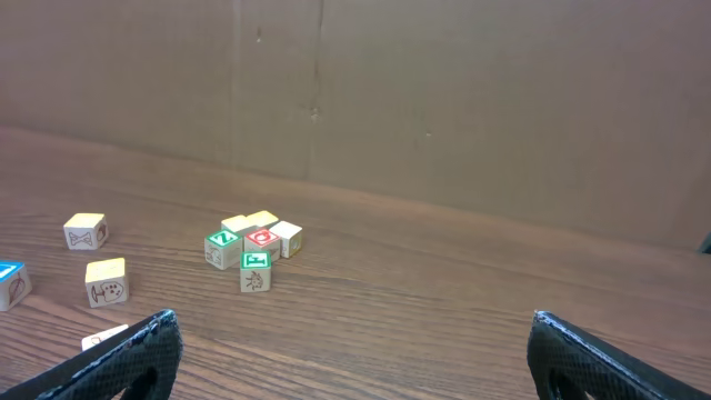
(1) For my lab report, what is the width of the green-topped cube near (x=256, y=266)? A rough figure will do. Spell it out.
Solution: Thirty millimetres.
(2) Does the green-topped cube near (x=256, y=266) or the pale yellow block near (x=262, y=218) sit farther from the camera?
Solution: The pale yellow block.
(3) If you measured straight from the green-topped cube near (x=256, y=266) to the pale yellow block near (x=262, y=218) with a ruler, what would you get? A rough figure will do. Spell it out.
Solution: One hundred three millimetres.
